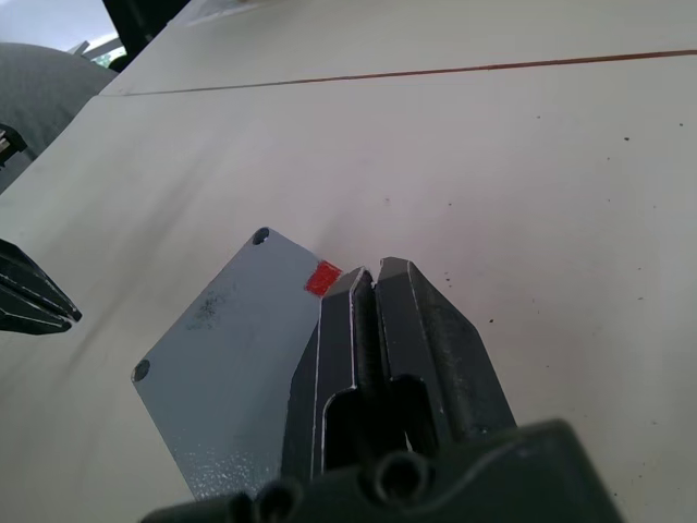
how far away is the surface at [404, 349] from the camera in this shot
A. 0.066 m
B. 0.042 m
A. 0.066 m
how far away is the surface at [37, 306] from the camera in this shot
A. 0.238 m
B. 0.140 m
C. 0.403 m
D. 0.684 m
B. 0.140 m
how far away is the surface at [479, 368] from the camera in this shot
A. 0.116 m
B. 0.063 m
B. 0.063 m
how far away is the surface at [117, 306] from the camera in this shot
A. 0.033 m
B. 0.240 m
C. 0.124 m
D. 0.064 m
B. 0.240 m
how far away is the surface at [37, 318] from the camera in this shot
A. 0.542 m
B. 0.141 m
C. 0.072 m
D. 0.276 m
B. 0.141 m
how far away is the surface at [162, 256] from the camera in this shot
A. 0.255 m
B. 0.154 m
A. 0.255 m
